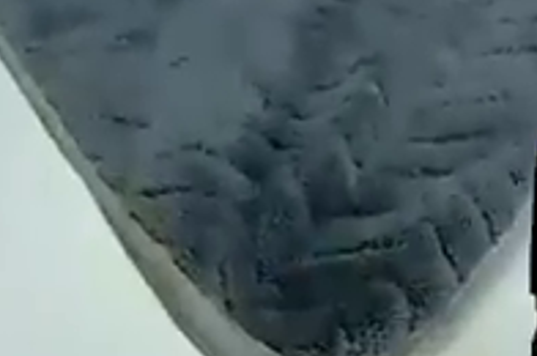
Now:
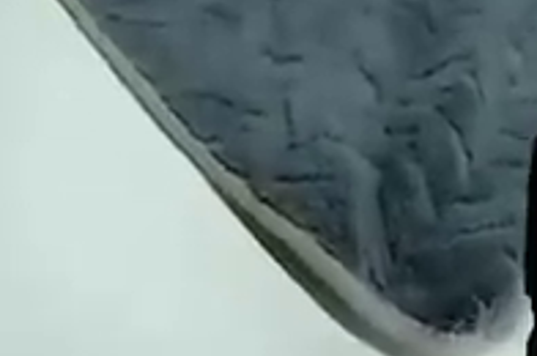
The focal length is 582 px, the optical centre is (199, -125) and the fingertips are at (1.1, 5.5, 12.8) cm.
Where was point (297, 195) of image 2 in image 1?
[156, 209]
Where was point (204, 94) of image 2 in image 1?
[98, 115]
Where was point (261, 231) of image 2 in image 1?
[131, 248]
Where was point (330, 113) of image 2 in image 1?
[209, 127]
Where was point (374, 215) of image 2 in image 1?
[238, 231]
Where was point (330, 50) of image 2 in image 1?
[231, 65]
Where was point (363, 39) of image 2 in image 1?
[269, 52]
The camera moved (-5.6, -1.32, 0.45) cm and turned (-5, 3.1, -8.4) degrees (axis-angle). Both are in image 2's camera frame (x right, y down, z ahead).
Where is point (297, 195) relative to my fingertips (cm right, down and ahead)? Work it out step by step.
In image 1: (156, 209)
Lens distortion: too large to triangulate
Depth ≈ 14.4 cm
Right of the camera ≈ 2.7 cm
Down from the camera ≈ 9.0 cm
Offset = (right, down, depth) - fingertips = (2.7, 9.0, 14.4) - (1.1, 5.5, 12.8) = (1.6, 3.5, 1.6) cm
Between the fingers? no
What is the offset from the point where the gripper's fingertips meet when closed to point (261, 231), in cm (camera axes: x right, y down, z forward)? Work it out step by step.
In image 1: (131, 248)
Lens distortion: too large to triangulate
Depth ≈ 13.9 cm
Right of the camera ≈ 1.7 cm
Down from the camera ≈ 9.9 cm
Offset = (right, down, depth) - fingertips = (1.7, 9.9, 13.9) - (1.1, 5.5, 12.8) = (0.6, 4.4, 1.1) cm
Between the fingers? no
